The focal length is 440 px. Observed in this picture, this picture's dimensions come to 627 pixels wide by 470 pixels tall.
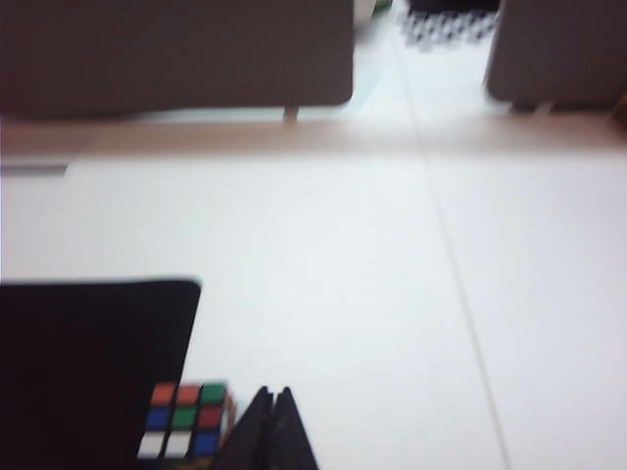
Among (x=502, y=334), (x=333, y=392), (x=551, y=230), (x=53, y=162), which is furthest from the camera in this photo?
(x=53, y=162)

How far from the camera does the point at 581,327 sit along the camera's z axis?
0.436 m

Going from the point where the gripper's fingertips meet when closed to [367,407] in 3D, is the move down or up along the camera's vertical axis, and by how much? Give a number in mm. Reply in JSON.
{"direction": "down", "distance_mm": 114}

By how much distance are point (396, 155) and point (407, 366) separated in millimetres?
337

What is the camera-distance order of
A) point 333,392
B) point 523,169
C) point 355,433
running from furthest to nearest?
point 523,169 → point 333,392 → point 355,433

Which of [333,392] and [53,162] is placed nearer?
[333,392]

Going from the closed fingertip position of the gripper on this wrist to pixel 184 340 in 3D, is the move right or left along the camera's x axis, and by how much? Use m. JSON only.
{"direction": "left", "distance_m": 0.123}

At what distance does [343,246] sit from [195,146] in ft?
1.014

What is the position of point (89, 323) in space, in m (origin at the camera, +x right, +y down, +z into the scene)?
(-0.235, 0.092, 0.459)

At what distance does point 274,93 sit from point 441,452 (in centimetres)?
52.7

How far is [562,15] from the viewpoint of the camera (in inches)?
23.17

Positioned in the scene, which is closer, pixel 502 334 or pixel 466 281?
pixel 502 334

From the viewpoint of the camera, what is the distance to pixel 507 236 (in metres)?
0.526

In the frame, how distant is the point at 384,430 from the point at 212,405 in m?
0.145

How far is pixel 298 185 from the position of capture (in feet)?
1.997

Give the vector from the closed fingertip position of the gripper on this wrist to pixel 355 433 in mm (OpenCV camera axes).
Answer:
(39, 130, 278)

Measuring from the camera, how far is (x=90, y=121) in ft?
2.447

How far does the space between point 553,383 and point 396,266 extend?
18.5 cm

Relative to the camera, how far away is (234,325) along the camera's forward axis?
0.452m

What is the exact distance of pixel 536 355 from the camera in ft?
1.365

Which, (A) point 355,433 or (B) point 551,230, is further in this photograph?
(B) point 551,230

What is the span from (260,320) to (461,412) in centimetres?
20.7

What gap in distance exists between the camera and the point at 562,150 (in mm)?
643

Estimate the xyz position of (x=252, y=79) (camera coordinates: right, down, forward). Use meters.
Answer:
(-0.099, -0.227, 0.660)

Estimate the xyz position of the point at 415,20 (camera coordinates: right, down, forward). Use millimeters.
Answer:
(218, -481, 1008)

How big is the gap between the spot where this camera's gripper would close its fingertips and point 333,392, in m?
0.322

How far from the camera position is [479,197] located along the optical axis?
576mm
